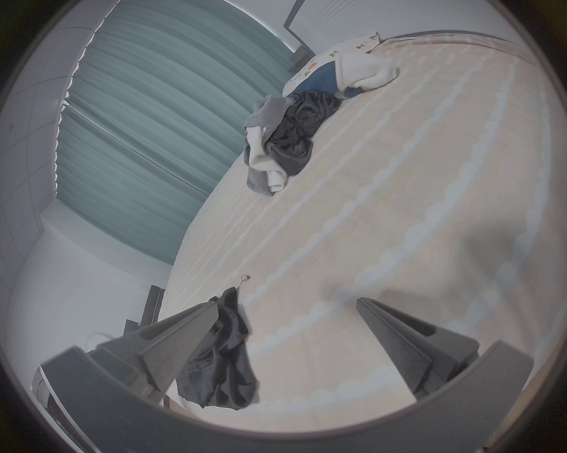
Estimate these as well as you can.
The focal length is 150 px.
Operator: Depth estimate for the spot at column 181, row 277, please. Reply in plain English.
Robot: The distance between the camera and the spot at column 181, row 277 comes out to 695 mm.
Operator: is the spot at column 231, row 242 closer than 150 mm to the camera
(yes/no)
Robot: No.
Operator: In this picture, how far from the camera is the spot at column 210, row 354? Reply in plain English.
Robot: From the look of it, the spot at column 210, row 354 is 176 mm from the camera.
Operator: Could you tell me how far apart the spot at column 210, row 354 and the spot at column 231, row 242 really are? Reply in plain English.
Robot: A straight line from the spot at column 210, row 354 to the spot at column 231, row 242 would be 254 mm long.
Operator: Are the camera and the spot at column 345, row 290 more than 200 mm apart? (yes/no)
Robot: No.
